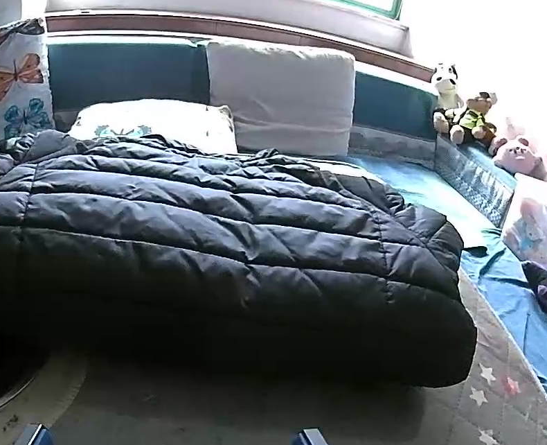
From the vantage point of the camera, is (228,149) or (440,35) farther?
(440,35)

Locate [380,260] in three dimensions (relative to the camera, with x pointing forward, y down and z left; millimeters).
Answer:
(255, 21, -65)

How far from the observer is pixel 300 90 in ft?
5.11

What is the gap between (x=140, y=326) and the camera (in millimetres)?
219

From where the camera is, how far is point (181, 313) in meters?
0.22

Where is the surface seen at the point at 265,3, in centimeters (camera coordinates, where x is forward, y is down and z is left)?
(200.3, -113.3, -2.3)

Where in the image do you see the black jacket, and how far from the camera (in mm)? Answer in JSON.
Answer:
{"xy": [194, 256], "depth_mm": 228}

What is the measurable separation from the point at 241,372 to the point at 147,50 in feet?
4.87

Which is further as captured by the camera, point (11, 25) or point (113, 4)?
point (113, 4)

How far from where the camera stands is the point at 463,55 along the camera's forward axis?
71.40 inches

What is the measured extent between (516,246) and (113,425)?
4.295ft

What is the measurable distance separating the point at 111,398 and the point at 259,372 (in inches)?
3.51

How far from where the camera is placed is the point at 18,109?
4.271 feet

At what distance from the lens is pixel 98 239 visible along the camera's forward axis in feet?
0.72

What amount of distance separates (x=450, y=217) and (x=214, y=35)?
1.18m

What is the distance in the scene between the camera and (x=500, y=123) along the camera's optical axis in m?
1.61

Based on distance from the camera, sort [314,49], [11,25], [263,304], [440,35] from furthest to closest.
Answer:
1. [440,35]
2. [314,49]
3. [11,25]
4. [263,304]

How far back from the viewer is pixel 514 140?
1.49 meters
